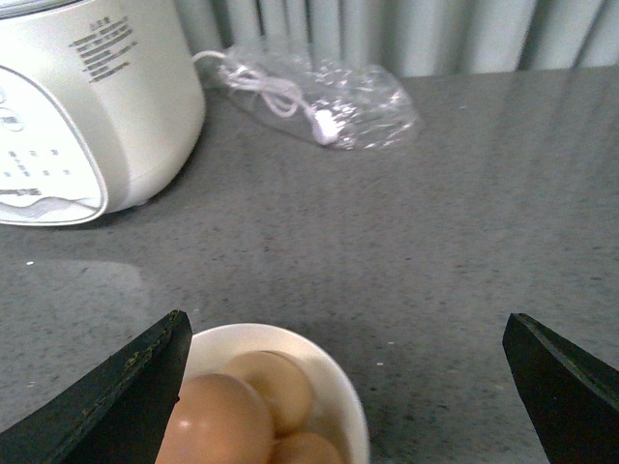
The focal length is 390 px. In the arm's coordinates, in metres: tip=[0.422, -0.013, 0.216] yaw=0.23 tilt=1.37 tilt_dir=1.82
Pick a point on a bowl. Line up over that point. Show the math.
Bowl: pixel (338, 395)
Spot straight below the gripper: (350, 452)
Gap right in the image ≈ -0.004 m
Gap up in the image ≈ 0.024 m
Image right, in the arm's axes = (cos(yaw), sin(yaw)) = (cos(0.23), sin(0.23)) = (0.974, 0.228)
Image up, in the arm's axes = (-sin(yaw), cos(yaw)) = (-0.228, 0.974)
Move = gap right * image right + gap up * image up = -0.004 * (0.974, 0.228) + 0.024 * (-0.228, 0.974) = (-0.009, 0.022) m
New position = tip + move = (0.422, -0.013) + (-0.009, 0.022) = (0.413, 0.009) m
Distance to move = sqrt((-0.009)^2 + 0.022^2) = 0.024 m
Lined up before moving (within 0.02 m)? 0.024 >= 0.02, so no
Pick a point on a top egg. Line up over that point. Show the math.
Top egg: pixel (218, 425)
Spot straight below the gripper: (350, 452)
Gap right in the image ≈ -0.046 m
Gap up in the image ≈ -0.004 m
Image right, in the arm's axes = (cos(yaw), sin(yaw)) = (cos(0.23), sin(0.23)) = (0.974, 0.228)
Image up, in the arm's axes = (-sin(yaw), cos(yaw)) = (-0.228, 0.974)
Move = gap right * image right + gap up * image up = -0.046 * (0.974, 0.228) + (-0.004) * (-0.228, 0.974) = (-0.044, -0.014) m
New position = tip + move = (0.422, -0.013) + (-0.044, -0.014) = (0.378, -0.027) m
Distance to move = sqrt((-0.044)^2 + (-0.014)^2) = 0.046 m
Lined up before moving (within 0.02 m)? 0.046 >= 0.02, so no
